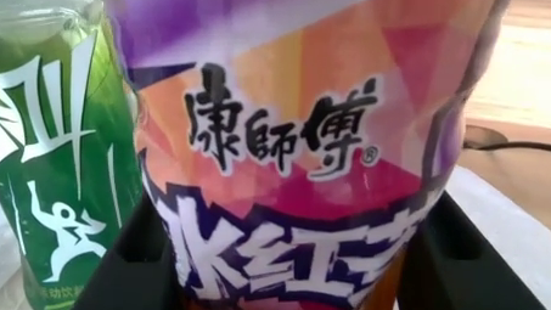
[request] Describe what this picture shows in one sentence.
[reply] A close-up of a drink bottle with a colourful red, orange and purple label between dark gripper fingers, with a green bottle beside it on the left.
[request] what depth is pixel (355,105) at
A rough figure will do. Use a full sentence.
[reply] From the viewpoint of this photo, pixel (355,105) is 54 mm away.
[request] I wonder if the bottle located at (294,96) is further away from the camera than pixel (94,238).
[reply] no
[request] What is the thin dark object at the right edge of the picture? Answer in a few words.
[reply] A black cable
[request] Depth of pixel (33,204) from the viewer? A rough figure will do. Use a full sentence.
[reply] The distance from the camera to pixel (33,204) is 144 mm.
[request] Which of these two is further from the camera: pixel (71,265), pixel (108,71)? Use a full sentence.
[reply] Between pixel (71,265) and pixel (108,71), the object deeper in the scene is pixel (71,265).
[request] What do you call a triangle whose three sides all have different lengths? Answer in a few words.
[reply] A scalene triangle
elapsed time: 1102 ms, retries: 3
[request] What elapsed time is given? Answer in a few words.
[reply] 1102 ms
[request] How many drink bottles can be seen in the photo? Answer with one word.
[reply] Two
